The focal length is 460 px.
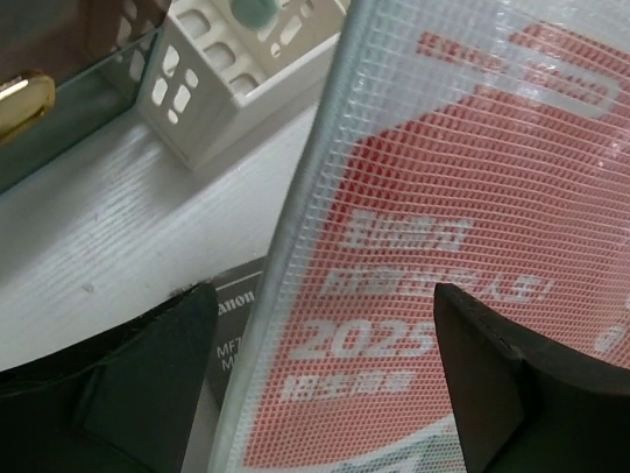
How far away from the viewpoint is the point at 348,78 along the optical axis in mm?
111

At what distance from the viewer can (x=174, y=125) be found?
244 mm

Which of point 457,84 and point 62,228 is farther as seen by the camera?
point 62,228

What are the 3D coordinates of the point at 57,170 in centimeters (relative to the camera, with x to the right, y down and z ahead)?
(-13.0, -3.3, 23.7)

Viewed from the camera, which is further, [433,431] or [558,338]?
[433,431]

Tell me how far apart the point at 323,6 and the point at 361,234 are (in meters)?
0.152

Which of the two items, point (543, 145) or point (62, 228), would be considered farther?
point (62, 228)

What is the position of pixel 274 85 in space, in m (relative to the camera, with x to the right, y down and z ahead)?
(-0.018, -0.067, 0.205)

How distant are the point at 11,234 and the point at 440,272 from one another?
0.657 ft

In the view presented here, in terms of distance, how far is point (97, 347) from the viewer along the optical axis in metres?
0.093

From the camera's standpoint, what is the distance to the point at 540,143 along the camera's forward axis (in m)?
0.143

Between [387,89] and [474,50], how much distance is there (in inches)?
1.08

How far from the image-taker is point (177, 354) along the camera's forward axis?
11.6cm

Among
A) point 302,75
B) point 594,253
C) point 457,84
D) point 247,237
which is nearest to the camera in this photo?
point 457,84

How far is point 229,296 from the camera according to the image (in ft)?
0.842

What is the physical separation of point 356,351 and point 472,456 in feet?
0.229

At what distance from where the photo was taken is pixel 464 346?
0.365ft

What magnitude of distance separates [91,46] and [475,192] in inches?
5.38

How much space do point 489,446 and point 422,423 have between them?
0.422ft

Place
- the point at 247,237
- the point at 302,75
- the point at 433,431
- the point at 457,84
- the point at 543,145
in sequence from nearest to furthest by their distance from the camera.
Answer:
1. the point at 457,84
2. the point at 543,145
3. the point at 433,431
4. the point at 302,75
5. the point at 247,237

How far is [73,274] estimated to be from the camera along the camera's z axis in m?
0.233

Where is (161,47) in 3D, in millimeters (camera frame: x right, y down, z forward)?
(-66, -81, 200)

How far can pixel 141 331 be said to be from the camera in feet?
0.333
